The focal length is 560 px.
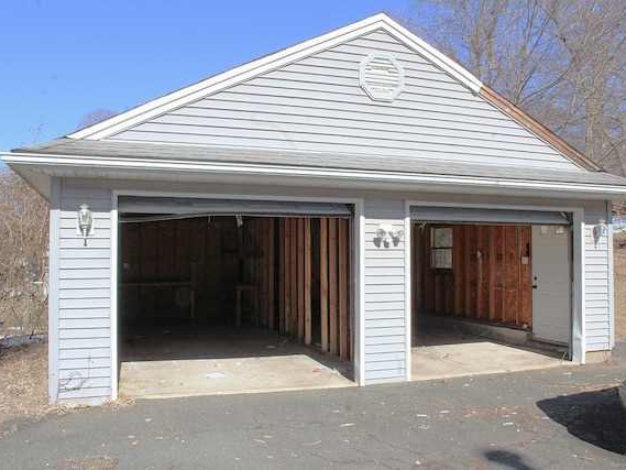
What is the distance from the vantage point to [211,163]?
6.15m

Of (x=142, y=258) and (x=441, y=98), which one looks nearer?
(x=441, y=98)

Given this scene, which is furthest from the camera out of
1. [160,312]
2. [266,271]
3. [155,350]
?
[160,312]

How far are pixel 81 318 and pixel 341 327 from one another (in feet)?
12.4

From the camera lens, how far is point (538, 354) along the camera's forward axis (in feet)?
31.0

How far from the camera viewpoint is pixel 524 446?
5059mm

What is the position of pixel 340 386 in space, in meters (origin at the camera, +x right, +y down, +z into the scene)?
(0.35, 1.95, 7.26)

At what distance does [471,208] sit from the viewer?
809cm

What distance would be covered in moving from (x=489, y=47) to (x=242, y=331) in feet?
40.9

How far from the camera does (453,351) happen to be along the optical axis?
9.93 m

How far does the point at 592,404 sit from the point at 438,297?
6749 mm

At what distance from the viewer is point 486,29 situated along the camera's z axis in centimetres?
1817

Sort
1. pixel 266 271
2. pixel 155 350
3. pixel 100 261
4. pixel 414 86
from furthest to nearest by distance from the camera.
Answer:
pixel 266 271 → pixel 155 350 → pixel 414 86 → pixel 100 261

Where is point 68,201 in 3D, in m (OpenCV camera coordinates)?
(-2.67, -0.36, 6.22)

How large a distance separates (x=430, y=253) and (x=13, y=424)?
384 inches

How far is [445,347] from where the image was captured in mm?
10372

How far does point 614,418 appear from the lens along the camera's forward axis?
582 cm

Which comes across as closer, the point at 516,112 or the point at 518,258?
the point at 516,112

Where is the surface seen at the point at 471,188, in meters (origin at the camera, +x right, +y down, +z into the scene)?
(2.13, -0.62, 7.56)

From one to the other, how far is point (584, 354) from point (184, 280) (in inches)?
374

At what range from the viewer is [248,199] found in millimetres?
7001

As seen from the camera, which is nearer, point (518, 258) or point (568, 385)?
point (568, 385)

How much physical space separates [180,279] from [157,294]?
69 cm
